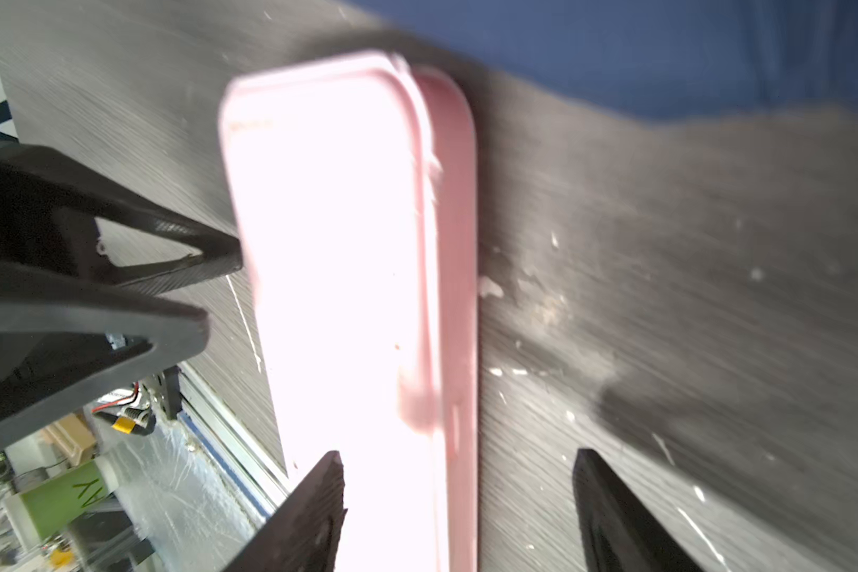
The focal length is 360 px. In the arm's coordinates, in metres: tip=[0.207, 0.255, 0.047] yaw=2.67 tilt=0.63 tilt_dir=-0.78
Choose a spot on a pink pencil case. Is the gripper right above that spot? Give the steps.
Pink pencil case: at (348, 141)
Going straight down, the gripper lands at: (515, 399)
Error right in the image ≈ -0.035 m
Error up in the image ≈ 0.078 m
Image right, in the arm's axes = (cos(yaw), sin(yaw)) = (cos(2.67), sin(2.67)) = (-0.891, 0.454)
Image up, in the arm's axes = (-sin(yaw), cos(yaw)) = (-0.454, -0.891)
Move = error right × image right + error up × image up = -0.035 × (-0.891, 0.454) + 0.078 × (-0.454, -0.891) = (-0.004, -0.085) m
New position = tip + move = (0.207, 0.255) + (-0.004, -0.085) = (0.203, 0.170) m
Length of the move = √((-0.004)² + (-0.085)²) = 0.085 m
Lined up (within 0.02 m)? 0.085 ≥ 0.02, so no
